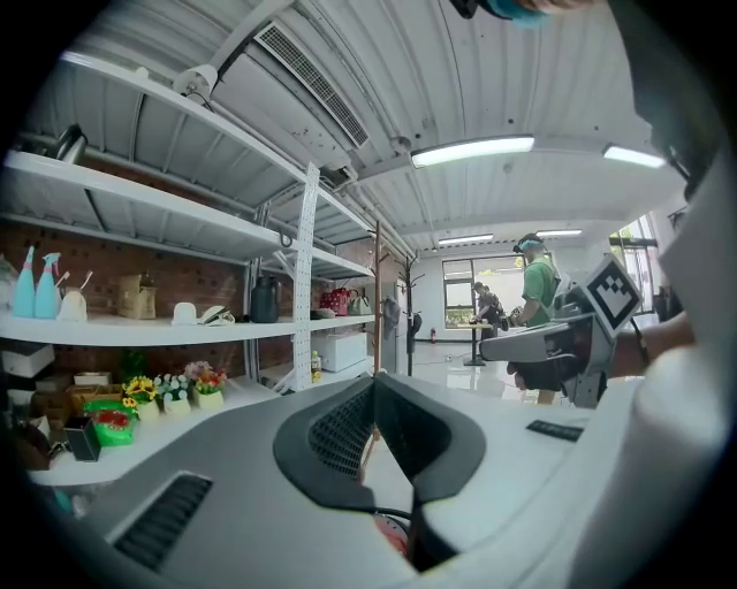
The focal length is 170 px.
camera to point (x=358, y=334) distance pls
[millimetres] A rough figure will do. 1538
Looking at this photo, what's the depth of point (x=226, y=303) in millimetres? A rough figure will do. 1018
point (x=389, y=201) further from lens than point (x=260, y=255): yep
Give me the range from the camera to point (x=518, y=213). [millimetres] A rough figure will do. 2735
